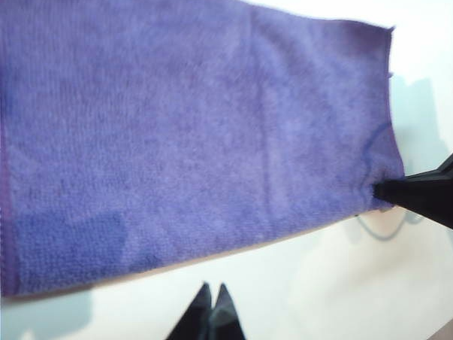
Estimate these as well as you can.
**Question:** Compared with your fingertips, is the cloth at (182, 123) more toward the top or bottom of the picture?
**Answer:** Top.

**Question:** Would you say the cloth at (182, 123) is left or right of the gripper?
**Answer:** Left.

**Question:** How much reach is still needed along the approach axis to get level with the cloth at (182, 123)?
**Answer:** 11.9 centimetres.

